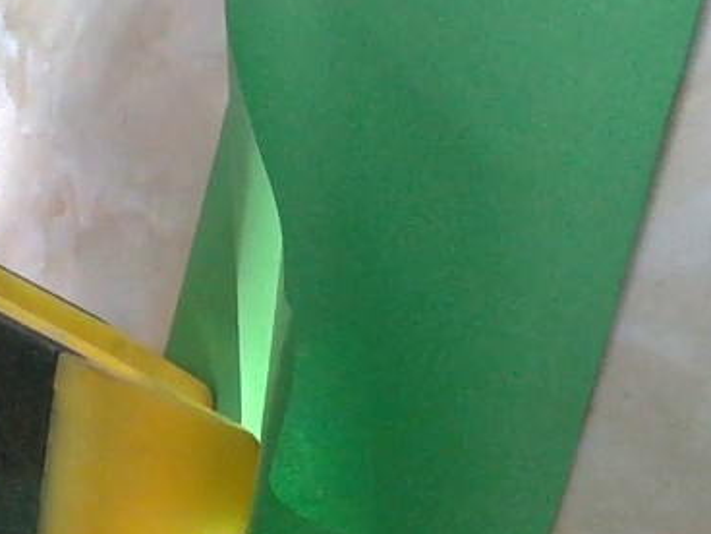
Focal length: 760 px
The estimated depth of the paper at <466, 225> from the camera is 5 in.
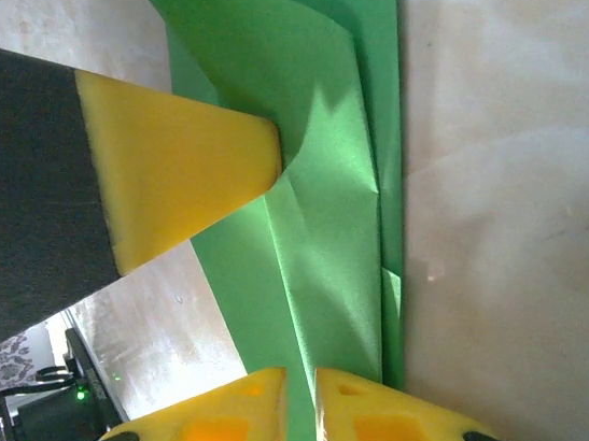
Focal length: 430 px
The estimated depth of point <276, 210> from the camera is 4 in.
